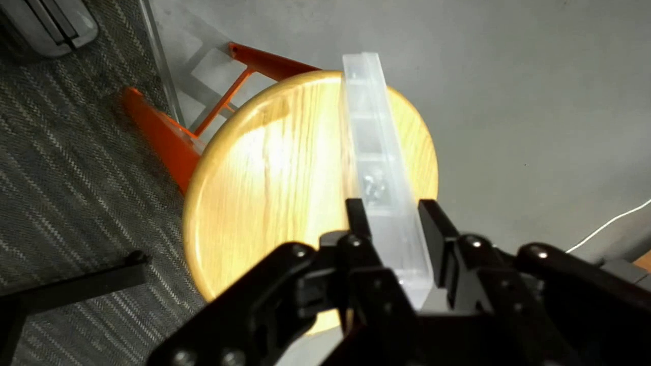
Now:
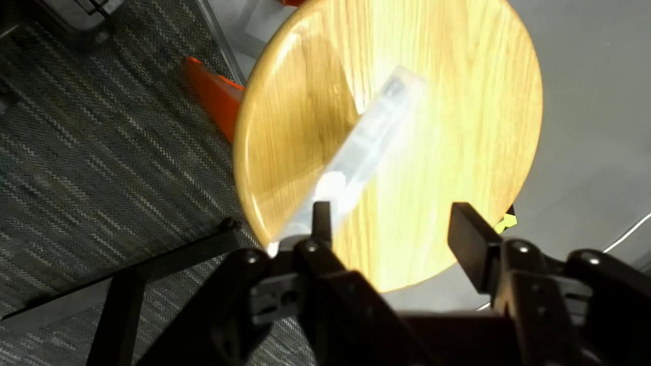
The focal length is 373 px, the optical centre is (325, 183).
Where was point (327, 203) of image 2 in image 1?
moved
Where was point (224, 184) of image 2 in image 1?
[140, 216]
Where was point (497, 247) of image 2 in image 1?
on the gripper
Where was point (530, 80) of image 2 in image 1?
[430, 172]
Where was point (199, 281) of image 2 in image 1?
[90, 317]
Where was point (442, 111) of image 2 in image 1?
hidden
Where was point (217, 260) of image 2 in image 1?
[116, 295]
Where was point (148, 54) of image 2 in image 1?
[87, 76]
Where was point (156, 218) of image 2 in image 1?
[55, 243]
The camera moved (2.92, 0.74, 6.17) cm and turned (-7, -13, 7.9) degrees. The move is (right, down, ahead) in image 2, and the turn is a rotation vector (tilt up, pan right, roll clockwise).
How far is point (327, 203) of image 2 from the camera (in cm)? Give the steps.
Same point in image 1: it moved, so can't triangulate
Depth ≈ 16.1 cm
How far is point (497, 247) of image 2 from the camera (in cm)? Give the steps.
Same point in image 1: it moves with the camera, so can't triangulate
Depth ≈ 13.0 cm
